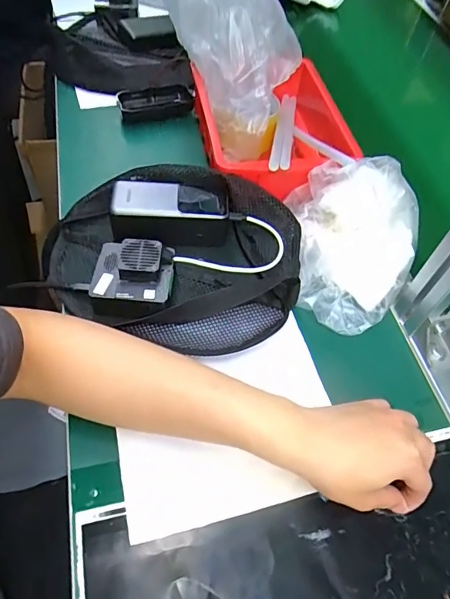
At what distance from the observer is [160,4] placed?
77.7 cm

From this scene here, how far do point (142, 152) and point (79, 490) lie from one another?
491mm

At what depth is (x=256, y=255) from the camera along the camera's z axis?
0.515 m

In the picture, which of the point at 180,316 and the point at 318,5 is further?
the point at 318,5

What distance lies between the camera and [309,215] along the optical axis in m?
0.526

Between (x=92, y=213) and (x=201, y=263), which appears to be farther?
(x=92, y=213)

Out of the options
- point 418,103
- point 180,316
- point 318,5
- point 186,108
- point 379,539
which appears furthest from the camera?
point 418,103

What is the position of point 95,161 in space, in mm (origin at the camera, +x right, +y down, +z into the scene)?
(-198, -212, 673)

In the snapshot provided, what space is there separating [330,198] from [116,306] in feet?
0.874

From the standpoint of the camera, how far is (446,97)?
943mm

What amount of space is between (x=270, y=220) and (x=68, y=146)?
1.198 feet

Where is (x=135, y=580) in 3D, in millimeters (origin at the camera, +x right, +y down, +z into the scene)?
(-66, 207, 324)

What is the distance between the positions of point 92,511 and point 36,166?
1.042 meters

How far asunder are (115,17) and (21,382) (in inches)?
29.09

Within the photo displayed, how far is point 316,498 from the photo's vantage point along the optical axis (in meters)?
0.364

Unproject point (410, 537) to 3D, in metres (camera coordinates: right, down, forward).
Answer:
(0.151, 0.193, 0.358)

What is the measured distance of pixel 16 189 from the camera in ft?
3.960

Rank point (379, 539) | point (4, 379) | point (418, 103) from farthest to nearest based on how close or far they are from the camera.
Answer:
point (418, 103)
point (379, 539)
point (4, 379)

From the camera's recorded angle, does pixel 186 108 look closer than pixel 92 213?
No

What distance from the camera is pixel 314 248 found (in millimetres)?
471

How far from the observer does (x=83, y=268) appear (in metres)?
0.489

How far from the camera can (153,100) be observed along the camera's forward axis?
657 mm

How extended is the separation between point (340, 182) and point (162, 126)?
12.10 inches
